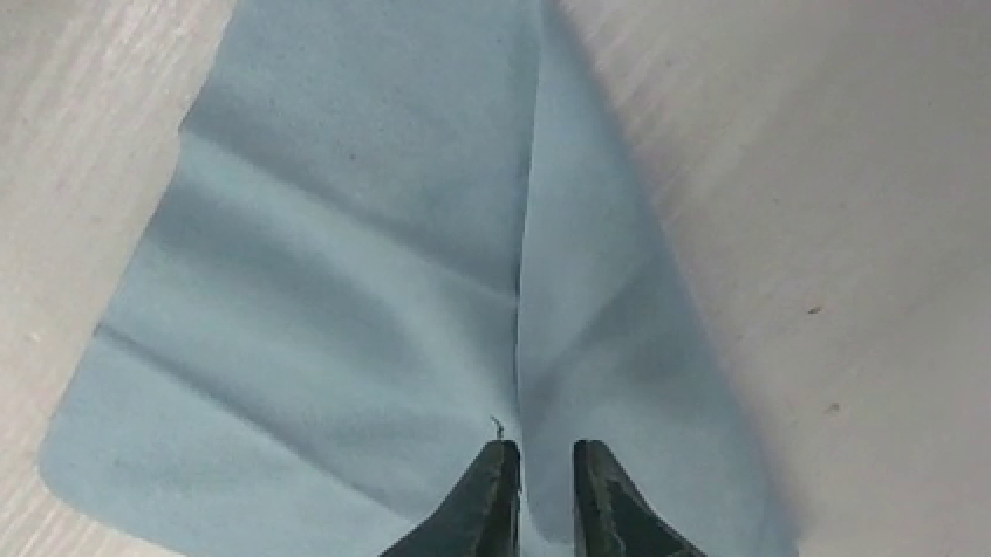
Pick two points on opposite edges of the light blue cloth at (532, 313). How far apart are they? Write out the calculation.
True size ≈ 10.3 cm
Edges: (178, 160), (735, 401)
Size in pixels = sqrt((735 - 178)^2 + (401 - 160)^2) = 607 px
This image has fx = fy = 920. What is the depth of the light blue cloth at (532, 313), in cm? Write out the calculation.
Distance from the camera = focal length * true size / size in pixels = 920 * 10.3 / 607 = 15.6 cm
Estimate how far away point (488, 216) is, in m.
0.149
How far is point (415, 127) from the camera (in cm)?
14.2
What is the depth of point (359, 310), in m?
0.156
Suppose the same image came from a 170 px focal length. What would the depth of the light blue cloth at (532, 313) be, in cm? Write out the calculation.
Distance from the camera = focal length * true size / size in pixels = 170 * 10.3 / 607 = 2.9 cm
